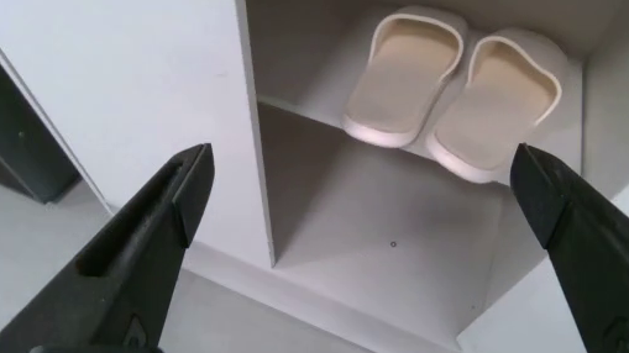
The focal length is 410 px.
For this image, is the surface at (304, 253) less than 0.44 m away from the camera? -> nope
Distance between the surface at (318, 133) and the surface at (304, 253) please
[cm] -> 21.5 cm
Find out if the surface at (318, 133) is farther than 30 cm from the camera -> yep
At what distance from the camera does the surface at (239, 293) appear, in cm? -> Somewhere near 64.4 cm.
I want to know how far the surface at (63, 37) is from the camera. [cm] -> The camera is 28.9 cm from the surface at (63, 37).
